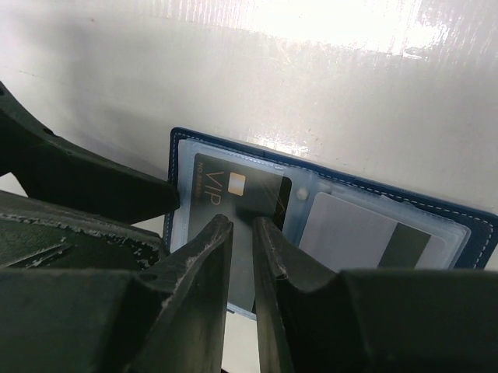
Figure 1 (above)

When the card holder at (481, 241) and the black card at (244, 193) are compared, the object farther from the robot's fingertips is the card holder.
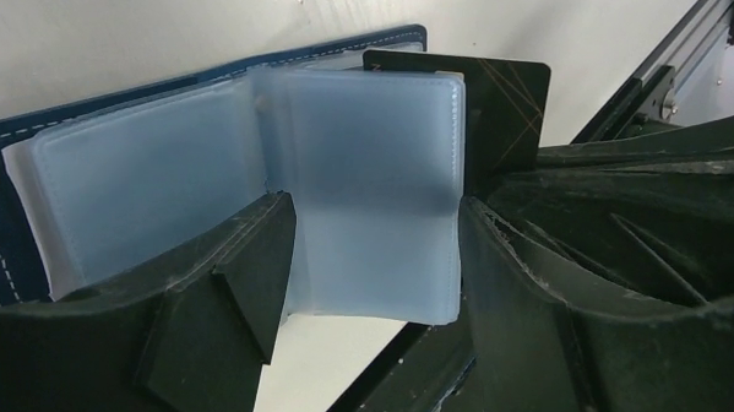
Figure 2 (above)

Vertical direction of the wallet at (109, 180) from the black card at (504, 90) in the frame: down
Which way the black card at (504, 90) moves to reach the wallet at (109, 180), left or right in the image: left.
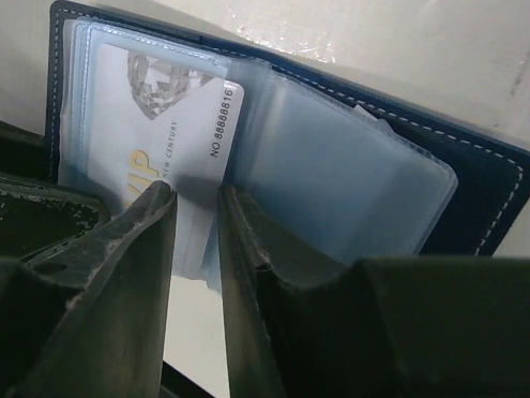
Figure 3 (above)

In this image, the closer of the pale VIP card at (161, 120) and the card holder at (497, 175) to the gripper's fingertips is the pale VIP card.
